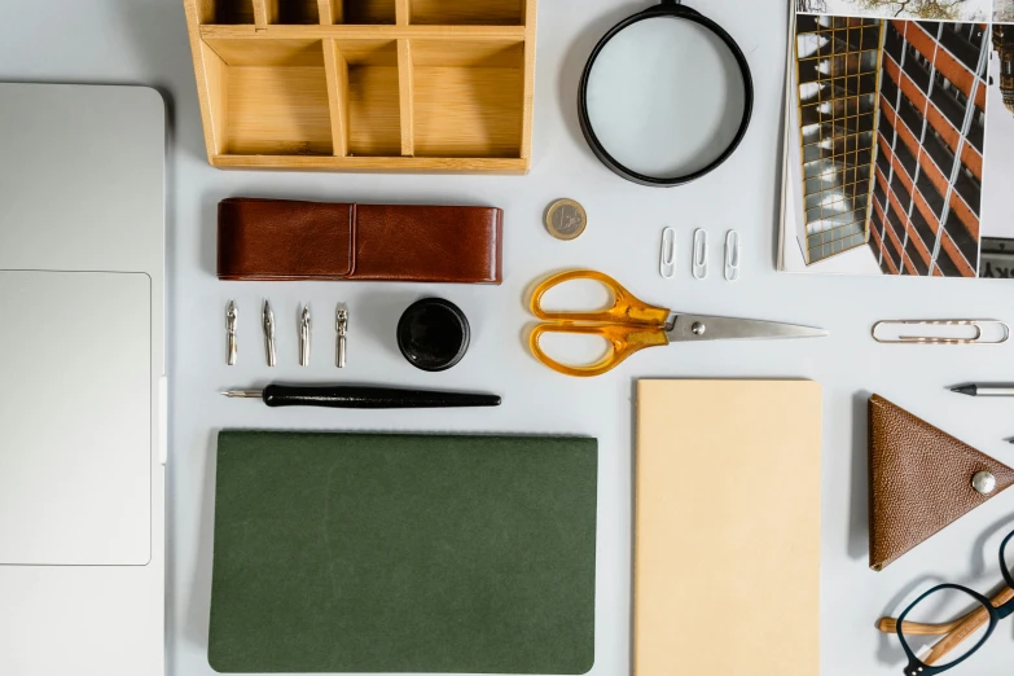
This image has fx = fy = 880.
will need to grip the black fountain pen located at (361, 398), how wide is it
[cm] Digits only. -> 1.0
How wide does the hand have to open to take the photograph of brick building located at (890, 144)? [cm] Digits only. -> 10.4
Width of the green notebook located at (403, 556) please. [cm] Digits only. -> 12.7
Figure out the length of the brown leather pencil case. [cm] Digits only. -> 14.7
